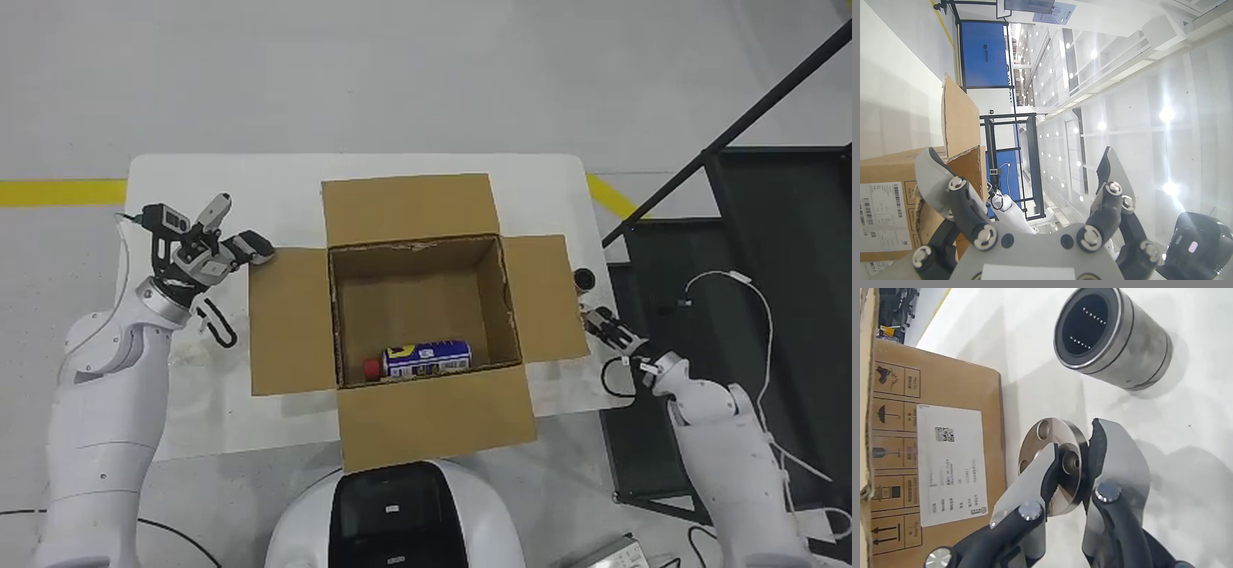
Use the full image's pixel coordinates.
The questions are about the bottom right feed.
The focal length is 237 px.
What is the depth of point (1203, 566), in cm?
14.7
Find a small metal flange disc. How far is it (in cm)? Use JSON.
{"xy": [1038, 439], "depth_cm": 14.1}
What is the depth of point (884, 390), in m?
0.216
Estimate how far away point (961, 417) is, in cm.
26.9
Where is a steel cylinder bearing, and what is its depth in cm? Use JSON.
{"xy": [1116, 336], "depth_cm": 12.3}
